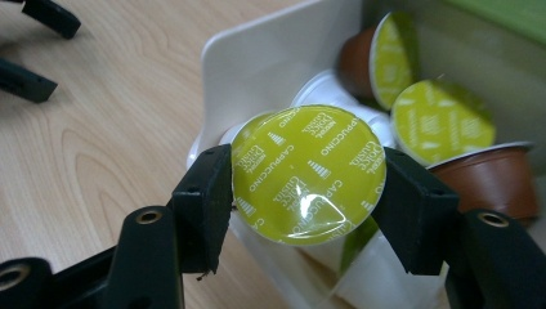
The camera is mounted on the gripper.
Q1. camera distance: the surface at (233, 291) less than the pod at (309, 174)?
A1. no

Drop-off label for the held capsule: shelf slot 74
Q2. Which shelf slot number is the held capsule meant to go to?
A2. It is meant to go to shelf slot 74.

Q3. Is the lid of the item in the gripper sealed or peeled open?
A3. The lid is sealed.

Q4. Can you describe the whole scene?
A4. A black gripper holds a capsule with a yellow-green foil lid printed with the word cappuccino. Below it is a pale bin holding more capsules, some with brown bodies and green lids and others that look white. The bin sits on a light wood-grain surface.

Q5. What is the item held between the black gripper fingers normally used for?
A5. Making a hot coffee drink

